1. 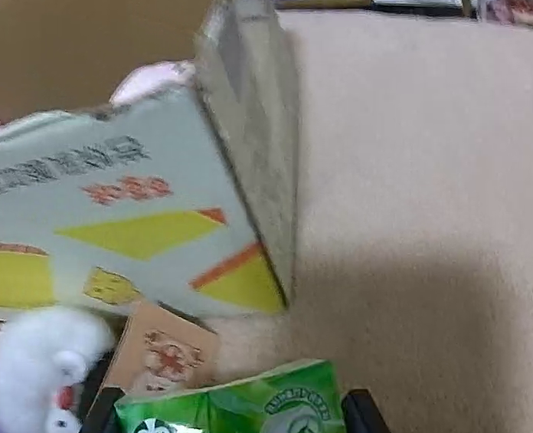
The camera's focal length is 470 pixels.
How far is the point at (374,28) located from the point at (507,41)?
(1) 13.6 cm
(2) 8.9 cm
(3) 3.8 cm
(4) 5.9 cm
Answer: (2)
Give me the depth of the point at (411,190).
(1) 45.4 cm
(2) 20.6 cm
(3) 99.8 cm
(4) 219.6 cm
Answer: (2)
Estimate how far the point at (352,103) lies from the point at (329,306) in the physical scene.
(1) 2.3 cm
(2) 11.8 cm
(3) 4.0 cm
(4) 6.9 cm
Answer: (2)
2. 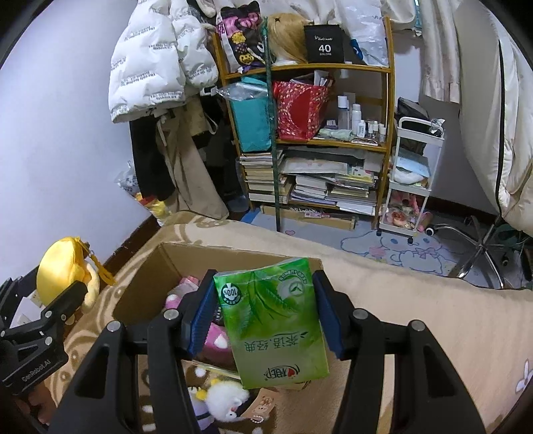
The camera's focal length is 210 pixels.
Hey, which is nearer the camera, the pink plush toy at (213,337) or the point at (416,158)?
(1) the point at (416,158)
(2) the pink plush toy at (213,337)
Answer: (2)
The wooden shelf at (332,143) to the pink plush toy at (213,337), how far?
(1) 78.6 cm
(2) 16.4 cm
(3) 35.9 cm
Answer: (1)
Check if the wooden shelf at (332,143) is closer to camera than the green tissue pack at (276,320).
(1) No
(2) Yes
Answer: (1)
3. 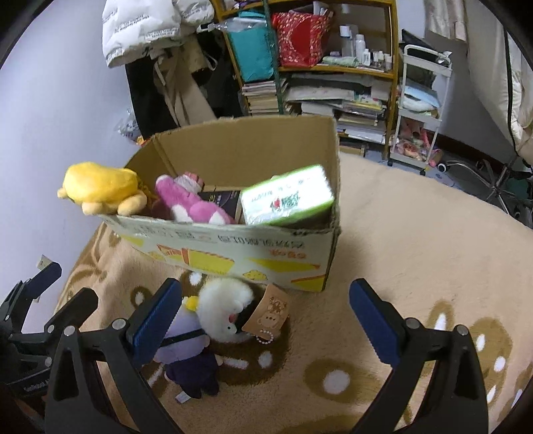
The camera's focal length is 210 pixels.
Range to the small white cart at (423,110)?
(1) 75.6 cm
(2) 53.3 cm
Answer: (2)
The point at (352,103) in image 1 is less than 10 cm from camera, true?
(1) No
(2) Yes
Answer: (1)
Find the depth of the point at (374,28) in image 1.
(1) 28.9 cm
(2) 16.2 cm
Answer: (1)
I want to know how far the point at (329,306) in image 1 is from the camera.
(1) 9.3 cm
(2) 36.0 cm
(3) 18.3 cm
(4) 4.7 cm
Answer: (3)
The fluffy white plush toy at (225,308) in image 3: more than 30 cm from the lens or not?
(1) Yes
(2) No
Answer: (2)
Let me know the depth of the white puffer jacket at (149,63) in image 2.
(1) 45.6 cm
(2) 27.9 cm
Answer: (1)
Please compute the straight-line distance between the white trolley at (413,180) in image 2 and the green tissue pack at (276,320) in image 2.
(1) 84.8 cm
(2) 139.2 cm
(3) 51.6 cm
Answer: (1)
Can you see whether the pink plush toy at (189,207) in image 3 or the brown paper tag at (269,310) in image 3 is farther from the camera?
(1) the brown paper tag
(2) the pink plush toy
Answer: (2)
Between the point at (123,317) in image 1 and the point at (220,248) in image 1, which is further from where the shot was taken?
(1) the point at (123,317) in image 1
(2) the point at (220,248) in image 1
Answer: (1)
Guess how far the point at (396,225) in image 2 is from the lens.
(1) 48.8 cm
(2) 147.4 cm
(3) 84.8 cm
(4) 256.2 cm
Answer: (3)
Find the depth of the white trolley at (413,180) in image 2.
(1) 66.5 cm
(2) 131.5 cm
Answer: (1)
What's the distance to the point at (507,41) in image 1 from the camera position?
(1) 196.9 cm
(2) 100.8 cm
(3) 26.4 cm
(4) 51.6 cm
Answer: (3)
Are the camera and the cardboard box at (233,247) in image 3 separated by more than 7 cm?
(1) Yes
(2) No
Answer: (1)
